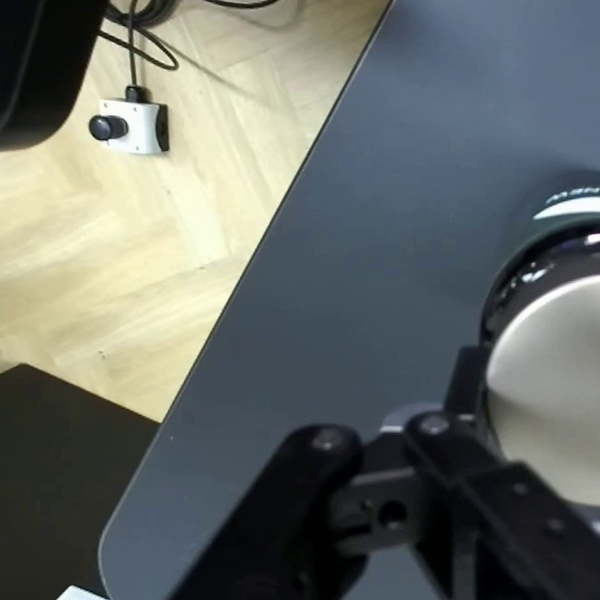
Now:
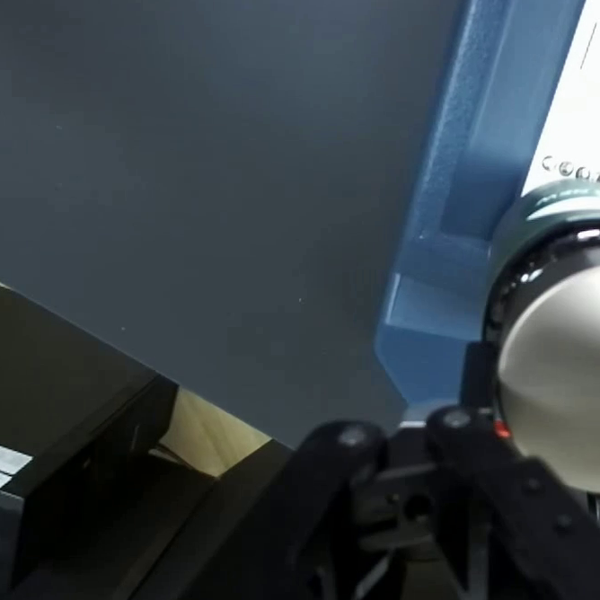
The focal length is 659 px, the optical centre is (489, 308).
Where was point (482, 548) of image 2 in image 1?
on the gripper
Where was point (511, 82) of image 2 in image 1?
out of view
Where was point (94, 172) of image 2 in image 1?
hidden
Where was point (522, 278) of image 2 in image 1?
moved
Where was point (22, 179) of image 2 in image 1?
hidden
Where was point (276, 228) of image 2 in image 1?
out of view
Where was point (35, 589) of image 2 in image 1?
out of view
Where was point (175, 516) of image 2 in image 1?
out of view
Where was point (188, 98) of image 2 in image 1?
hidden
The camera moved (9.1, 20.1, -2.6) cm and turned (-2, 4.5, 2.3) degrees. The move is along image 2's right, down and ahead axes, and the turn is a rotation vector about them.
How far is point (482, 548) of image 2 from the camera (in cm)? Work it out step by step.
Match in image 1: it moves with the camera, so can't triangulate
Estimated depth: about 10.2 cm
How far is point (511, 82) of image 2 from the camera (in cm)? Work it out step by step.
Match in image 1: out of view, so can't triangulate
Estimated depth: about 23.2 cm
